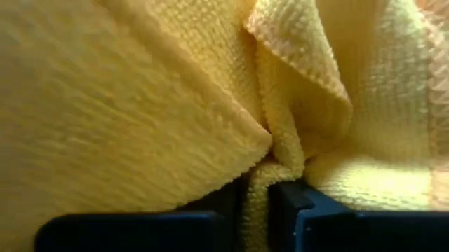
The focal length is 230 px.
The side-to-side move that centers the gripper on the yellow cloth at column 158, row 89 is 3 centimeters left.
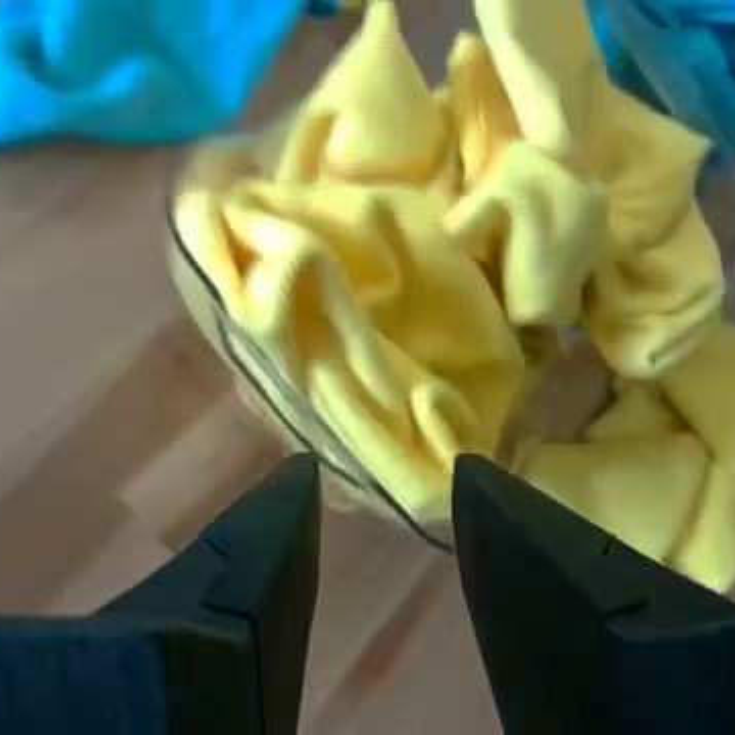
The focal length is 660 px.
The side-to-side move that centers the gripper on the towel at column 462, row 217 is 3 centimeters right.
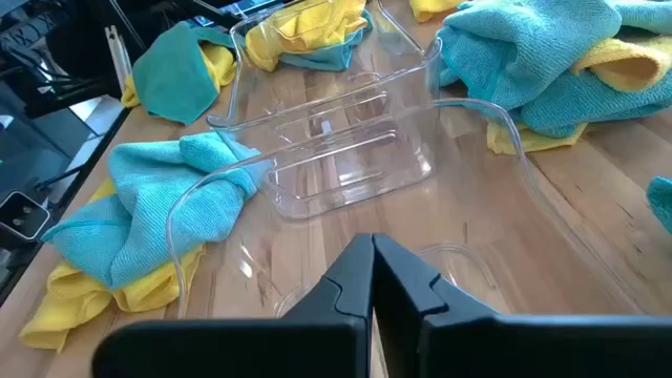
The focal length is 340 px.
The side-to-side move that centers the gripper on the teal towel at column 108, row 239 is 19 centimeters left.
